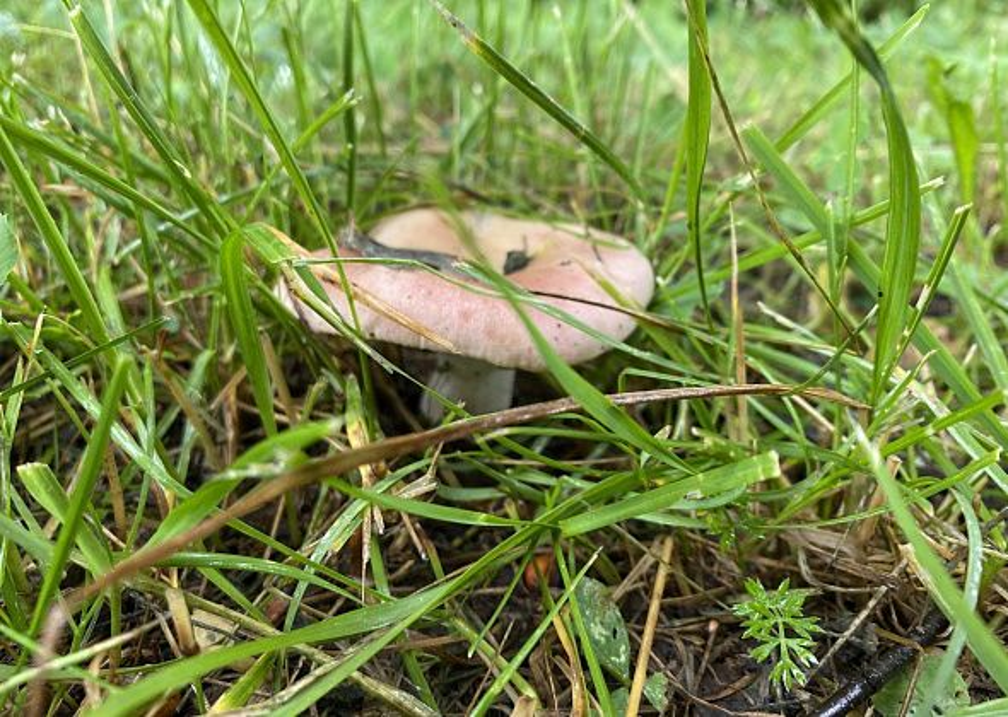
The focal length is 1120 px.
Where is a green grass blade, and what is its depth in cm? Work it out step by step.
Location: (81, 489)
Endpoints: (33, 632), (125, 359)
Apparent size = √((125 − 33)² + (632 − 359)²) = 288 px
Real size ≈ 4.3 cm
Depth = focal length × real size ÷ apparent size = 1120 × 4.3 ÷ 288 = 16.7 cm
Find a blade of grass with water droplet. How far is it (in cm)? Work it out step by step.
Location: (246, 326)
Endpoints: (228, 236), (270, 434)
Apparent size = √((270 − 228)² + (434 − 236)²) = 202 px
Real size ≈ 3.7 cm
Depth = focal length × real size ÷ apparent size = 1120 × 3.7 ÷ 202 = 20.5 cm
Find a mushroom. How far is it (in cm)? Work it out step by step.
Location: (484, 308)
Endpoints: (282, 297), (651, 294)
Apparent size = √((651 − 282)² + (297 − 294)²) = 369 px
Real size ≈ 8.1 cm
Depth = focal length × real size ÷ apparent size = 1120 × 8.1 ÷ 369 = 24.6 cm
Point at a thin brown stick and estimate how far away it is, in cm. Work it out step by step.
Location: (402, 446)
Endpoints: (67, 596), (860, 405)
Apparent size = √((860 − 67)² + (596 − 405)²) = 816 px
Real size ≈ 11.6 cm
Depth = focal length × real size ÷ apparent size = 1120 × 11.6 ÷ 816 = 15.9 cm
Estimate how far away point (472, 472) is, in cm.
24.9
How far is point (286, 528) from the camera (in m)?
0.24
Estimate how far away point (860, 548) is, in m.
0.22
